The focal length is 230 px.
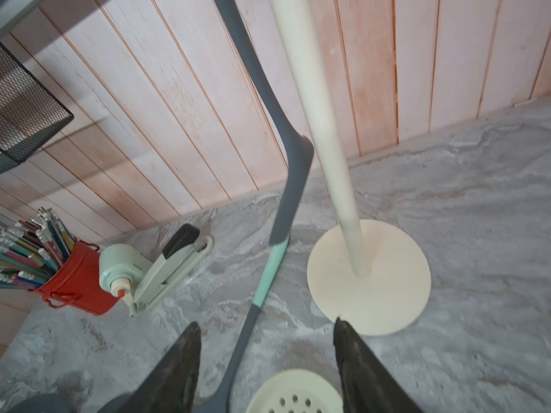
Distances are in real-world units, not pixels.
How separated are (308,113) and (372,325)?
0.742 feet

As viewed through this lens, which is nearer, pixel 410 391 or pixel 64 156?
pixel 410 391

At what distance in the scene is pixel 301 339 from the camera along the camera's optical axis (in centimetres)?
28.0

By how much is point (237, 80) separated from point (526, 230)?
40.0 centimetres

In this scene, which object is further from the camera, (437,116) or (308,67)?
(437,116)

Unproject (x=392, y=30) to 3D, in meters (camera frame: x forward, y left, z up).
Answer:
(0.304, -0.153, 0.216)

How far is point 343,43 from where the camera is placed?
31.8 cm

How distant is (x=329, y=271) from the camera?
0.31 m

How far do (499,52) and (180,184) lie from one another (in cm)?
55.4

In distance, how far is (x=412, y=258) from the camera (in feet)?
0.91

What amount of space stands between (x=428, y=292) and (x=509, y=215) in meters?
0.13

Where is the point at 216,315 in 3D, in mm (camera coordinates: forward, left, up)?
(345, 89, -152)

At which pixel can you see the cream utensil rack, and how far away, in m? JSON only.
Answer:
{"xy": [325, 143], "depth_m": 0.149}

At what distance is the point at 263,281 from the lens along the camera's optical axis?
337 mm

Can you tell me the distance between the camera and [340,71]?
34.1 cm

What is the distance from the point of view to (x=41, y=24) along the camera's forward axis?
12.00 inches

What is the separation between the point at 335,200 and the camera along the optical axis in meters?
0.19

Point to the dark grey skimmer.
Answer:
(292, 179)
